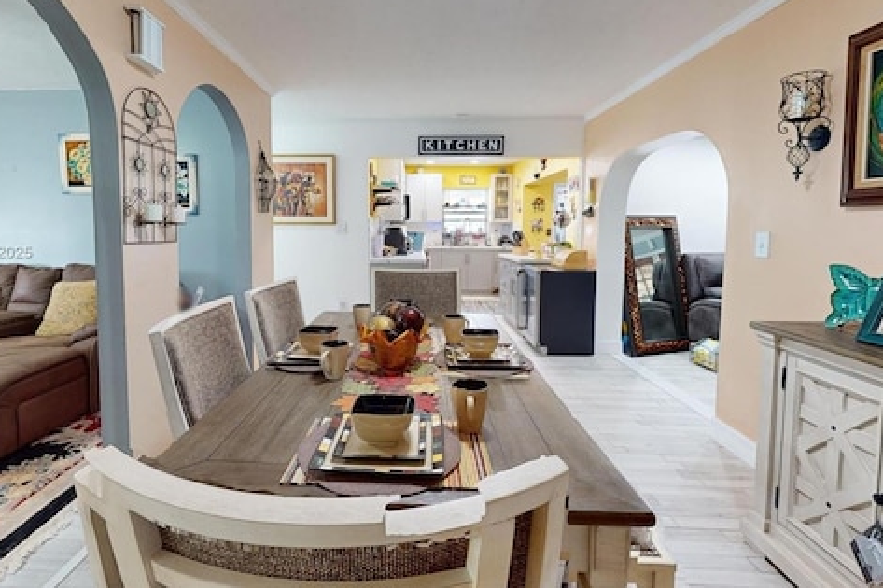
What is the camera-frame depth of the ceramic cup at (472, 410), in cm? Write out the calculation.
Edge pixels: (469, 378), (469, 435)
Physical size across the line of sight ≈ 12.9 cm
Size in the image = 435 - 378 = 57 px
Focal length ≈ 470 px
Distance from the camera = focal length * physical size / size in the image = 470 * 12.9 / 57 = 106.4 cm
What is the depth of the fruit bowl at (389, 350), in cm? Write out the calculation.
Edge pixels: (358, 356), (417, 356)
Physical size across the line of sight ≈ 19.1 cm
Size in the image = 417 - 358 = 59 px
Distance from the camera = focal length * physical size / size in the image = 470 * 19.1 / 59 = 152.2 cm
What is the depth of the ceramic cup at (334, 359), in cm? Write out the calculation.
Edge pixels: (336, 339), (336, 380)
Physical size across the line of sight ≈ 13.0 cm
Size in the image = 380 - 339 = 41 px
Distance from the camera = focal length * physical size / size in the image = 470 * 13.0 / 41 = 149.0 cm
